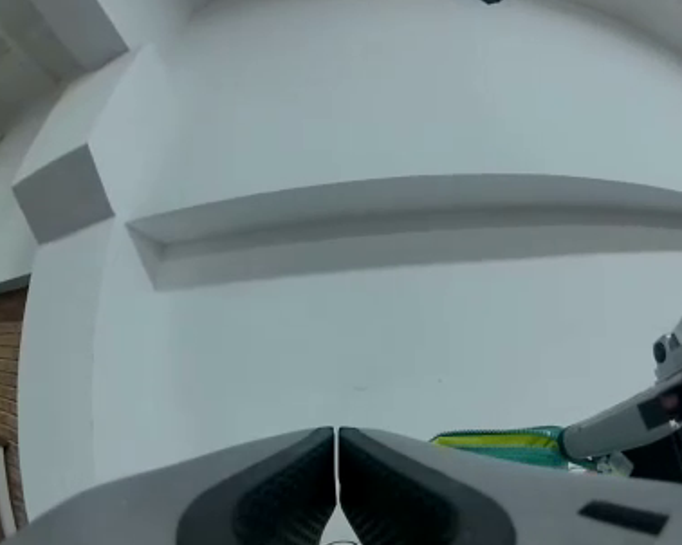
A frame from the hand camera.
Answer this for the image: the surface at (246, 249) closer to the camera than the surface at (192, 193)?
no
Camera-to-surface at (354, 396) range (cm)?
The depth at the surface at (354, 396) is 58.8 cm.
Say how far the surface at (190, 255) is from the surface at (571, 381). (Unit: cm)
The estimated distance from the surface at (571, 381) to the surface at (190, 255) is 110.9 cm.
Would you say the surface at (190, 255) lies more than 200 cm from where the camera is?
no
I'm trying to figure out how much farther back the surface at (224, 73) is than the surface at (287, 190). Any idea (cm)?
The extra depth of the surface at (224, 73) over the surface at (287, 190) is 21.9 cm.
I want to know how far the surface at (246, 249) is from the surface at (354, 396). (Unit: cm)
Measured point to point, the surface at (246, 249) and the surface at (354, 396) are 48.3 cm apart.
